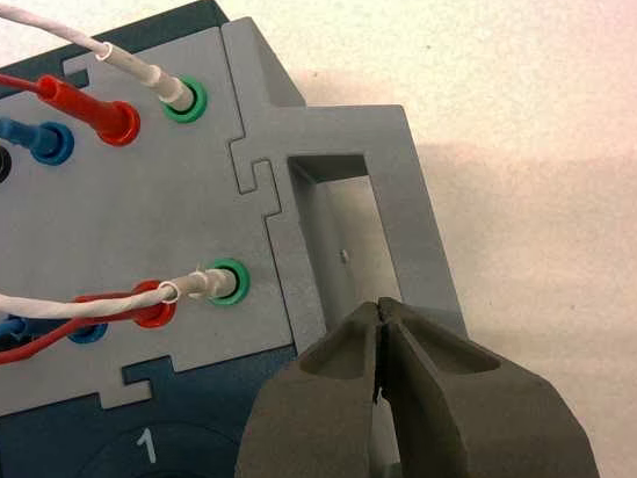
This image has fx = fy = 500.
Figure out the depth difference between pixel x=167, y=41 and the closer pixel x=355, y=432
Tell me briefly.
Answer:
Around 8.4 cm deeper.
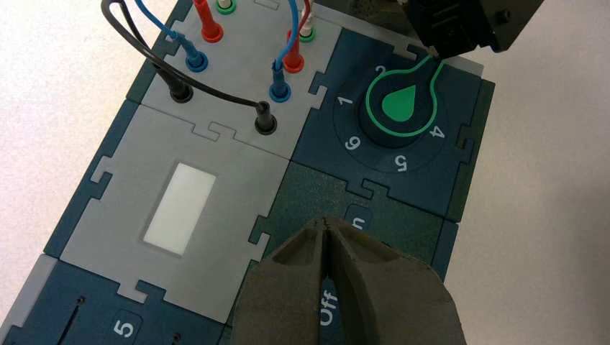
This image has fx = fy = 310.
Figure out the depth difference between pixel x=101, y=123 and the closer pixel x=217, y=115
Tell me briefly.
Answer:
Around 8.3 cm deeper.
